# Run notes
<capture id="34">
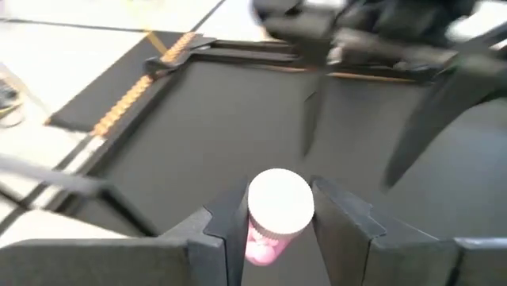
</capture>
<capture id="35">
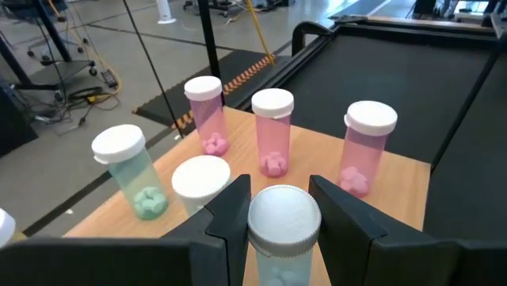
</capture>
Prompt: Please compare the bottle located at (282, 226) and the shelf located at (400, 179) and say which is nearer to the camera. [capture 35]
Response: the bottle

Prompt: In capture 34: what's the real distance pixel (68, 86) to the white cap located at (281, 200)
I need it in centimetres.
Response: 256.6 centimeters

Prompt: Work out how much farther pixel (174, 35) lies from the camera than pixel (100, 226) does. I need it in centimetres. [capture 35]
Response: 315.5 centimeters

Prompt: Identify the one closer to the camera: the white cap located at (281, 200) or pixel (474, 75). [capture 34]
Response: the white cap located at (281, 200)

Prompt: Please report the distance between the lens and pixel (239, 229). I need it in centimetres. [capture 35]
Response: 7.5 centimeters

